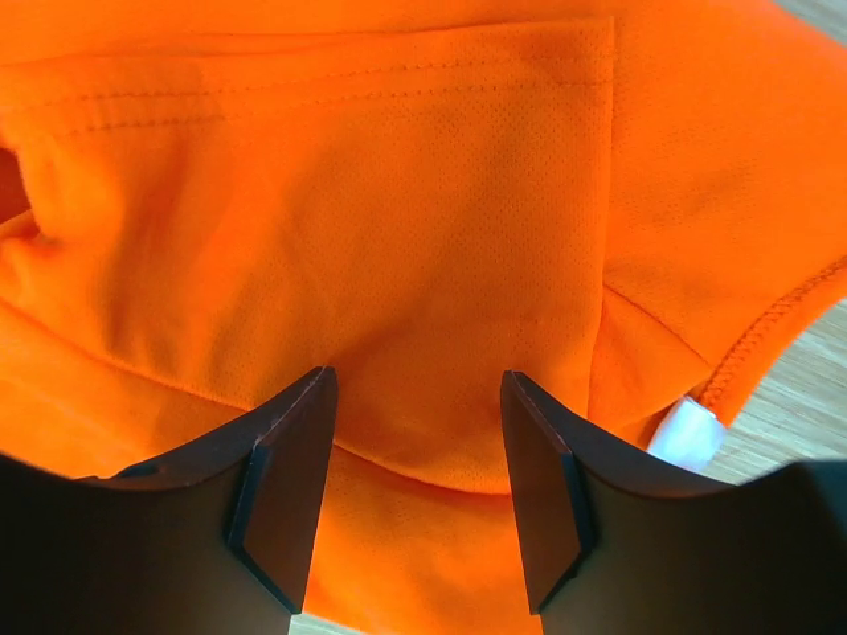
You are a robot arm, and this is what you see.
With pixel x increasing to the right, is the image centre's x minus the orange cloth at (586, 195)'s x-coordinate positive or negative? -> negative
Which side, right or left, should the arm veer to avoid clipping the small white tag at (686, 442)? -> left
